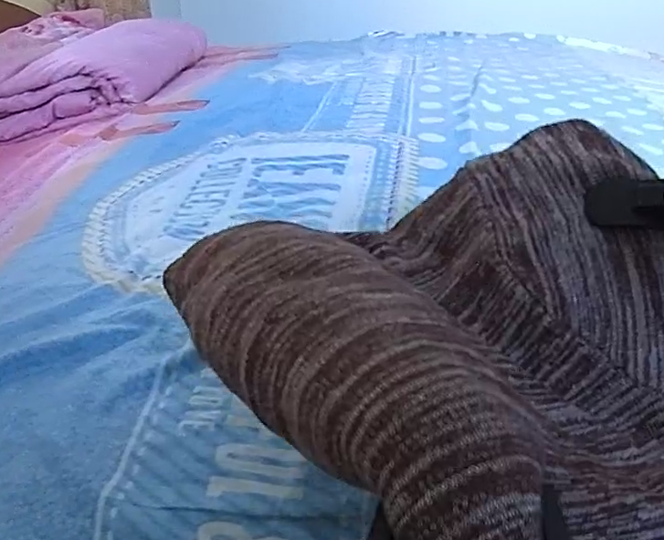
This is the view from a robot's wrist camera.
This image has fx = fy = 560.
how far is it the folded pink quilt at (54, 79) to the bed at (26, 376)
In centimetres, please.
78.2 centimetres
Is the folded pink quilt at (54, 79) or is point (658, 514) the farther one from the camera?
the folded pink quilt at (54, 79)
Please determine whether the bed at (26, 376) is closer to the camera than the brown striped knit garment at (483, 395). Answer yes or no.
no
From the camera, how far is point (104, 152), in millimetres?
707 millimetres
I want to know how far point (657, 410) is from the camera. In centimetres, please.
16.3 centimetres
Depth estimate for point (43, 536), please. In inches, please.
8.8 inches
